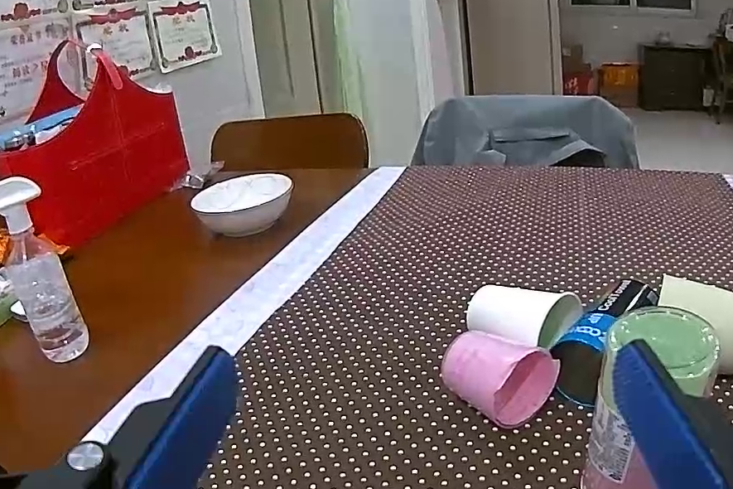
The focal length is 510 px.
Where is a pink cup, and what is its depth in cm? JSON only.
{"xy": [508, 380], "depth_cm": 33.6}
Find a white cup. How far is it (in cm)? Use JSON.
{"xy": [526, 316], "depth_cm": 38.7}
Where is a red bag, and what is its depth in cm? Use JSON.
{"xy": [121, 152], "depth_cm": 84.0}
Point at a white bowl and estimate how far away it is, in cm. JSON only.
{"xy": [222, 215], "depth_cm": 69.5}
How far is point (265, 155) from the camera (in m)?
1.182
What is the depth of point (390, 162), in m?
2.625
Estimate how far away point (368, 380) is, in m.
0.416
